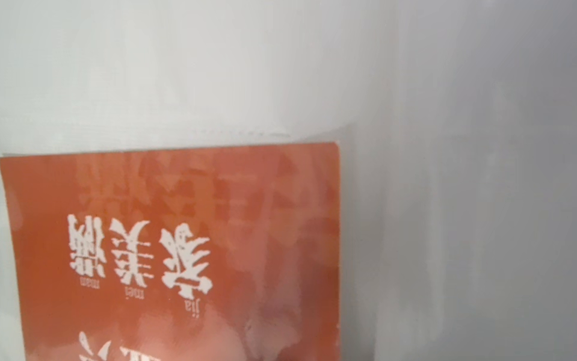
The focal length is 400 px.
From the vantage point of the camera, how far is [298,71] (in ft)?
0.328

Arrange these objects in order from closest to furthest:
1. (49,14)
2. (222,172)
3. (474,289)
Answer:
(474,289)
(222,172)
(49,14)

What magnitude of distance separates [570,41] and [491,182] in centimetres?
2.5

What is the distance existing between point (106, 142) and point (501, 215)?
11.2 cm

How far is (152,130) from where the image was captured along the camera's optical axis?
120 mm

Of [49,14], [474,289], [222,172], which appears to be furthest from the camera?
[49,14]

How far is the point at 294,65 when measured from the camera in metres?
0.101

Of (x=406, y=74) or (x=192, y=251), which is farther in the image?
(x=192, y=251)

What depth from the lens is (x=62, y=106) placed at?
0.451ft

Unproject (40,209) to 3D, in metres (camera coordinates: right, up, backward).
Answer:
(-0.096, -0.011, -0.147)

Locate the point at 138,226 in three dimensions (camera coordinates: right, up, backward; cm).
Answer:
(-4.8, -1.4, -12.4)

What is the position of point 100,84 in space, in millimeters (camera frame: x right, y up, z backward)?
(-61, 28, -128)

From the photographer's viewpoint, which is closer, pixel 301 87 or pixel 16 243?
pixel 301 87

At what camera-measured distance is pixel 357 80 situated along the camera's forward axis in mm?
94

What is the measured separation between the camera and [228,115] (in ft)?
0.357

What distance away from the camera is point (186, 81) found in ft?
0.373

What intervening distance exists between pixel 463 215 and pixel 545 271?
1.7cm

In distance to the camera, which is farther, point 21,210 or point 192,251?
point 21,210

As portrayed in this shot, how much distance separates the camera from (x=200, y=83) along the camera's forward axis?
112mm

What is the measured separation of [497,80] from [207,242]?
3.03 inches

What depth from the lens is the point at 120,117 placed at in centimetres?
12.5

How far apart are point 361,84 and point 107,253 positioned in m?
0.096
